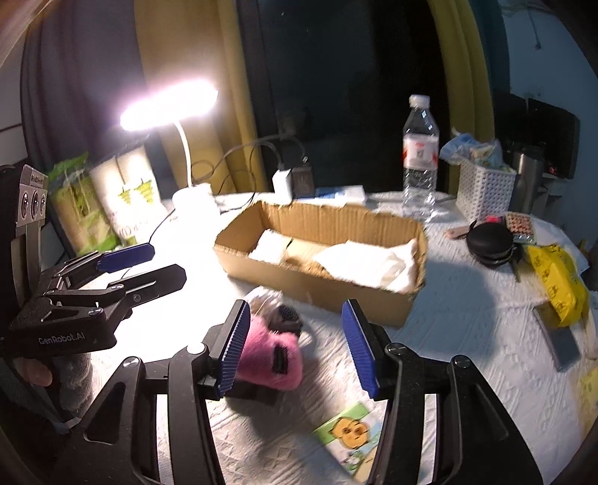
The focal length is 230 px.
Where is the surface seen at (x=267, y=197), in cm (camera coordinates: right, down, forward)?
(-6.6, -10.9, 53.3)

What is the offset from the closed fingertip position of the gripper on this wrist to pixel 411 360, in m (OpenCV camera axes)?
(0.040, 0.005, -0.063)

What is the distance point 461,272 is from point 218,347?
0.322 metres

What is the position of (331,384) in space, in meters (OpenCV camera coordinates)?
(0.033, 0.132, 0.187)

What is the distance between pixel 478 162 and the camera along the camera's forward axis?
29.4 cm

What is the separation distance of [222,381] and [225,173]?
2.151 ft

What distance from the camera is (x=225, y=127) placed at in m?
0.570

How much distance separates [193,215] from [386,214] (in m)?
0.392

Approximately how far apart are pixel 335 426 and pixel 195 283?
10.98 inches

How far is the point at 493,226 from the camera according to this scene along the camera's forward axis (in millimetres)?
257

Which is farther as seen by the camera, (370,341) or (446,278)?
(446,278)

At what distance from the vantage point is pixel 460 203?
386 millimetres

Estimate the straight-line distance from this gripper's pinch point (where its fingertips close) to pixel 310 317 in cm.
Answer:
13.7

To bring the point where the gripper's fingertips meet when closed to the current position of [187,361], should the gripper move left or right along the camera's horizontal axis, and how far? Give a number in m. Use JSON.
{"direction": "left", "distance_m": 0.038}

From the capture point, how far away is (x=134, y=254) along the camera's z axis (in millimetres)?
178

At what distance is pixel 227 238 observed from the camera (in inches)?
12.85

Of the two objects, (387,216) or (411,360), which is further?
(387,216)

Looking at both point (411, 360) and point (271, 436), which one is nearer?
point (411, 360)

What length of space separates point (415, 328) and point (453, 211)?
30.1 centimetres

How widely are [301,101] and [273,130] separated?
0.149 m

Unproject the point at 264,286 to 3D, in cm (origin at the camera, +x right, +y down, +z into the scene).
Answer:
(-4.0, 5.5, 29.6)

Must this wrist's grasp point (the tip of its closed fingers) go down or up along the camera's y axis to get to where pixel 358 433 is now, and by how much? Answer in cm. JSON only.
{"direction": "down", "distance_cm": 10.5}

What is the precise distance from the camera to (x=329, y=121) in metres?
0.770

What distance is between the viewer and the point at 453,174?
76.3 cm

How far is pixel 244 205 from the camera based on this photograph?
520 millimetres

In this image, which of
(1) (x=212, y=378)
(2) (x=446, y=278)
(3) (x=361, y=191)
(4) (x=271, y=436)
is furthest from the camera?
(3) (x=361, y=191)

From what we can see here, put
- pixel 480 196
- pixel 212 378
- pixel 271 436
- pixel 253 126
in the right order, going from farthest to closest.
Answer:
pixel 253 126 → pixel 480 196 → pixel 271 436 → pixel 212 378
